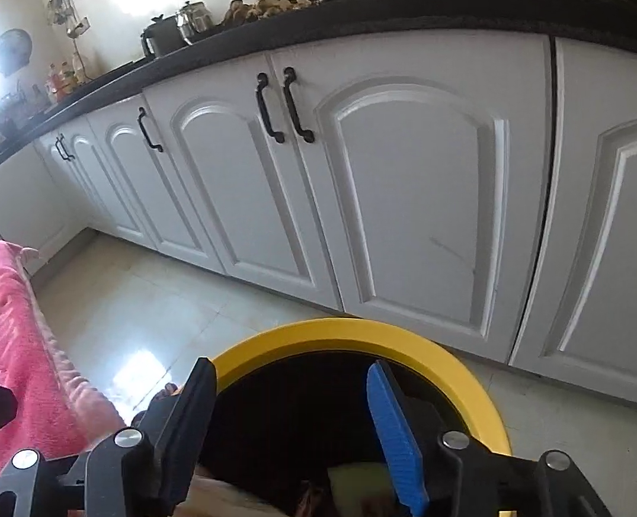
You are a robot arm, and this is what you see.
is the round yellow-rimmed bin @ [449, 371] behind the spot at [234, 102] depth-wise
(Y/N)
N
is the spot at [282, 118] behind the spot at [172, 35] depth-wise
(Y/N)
N
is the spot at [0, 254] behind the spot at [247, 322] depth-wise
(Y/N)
N
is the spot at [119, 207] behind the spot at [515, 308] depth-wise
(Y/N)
Y
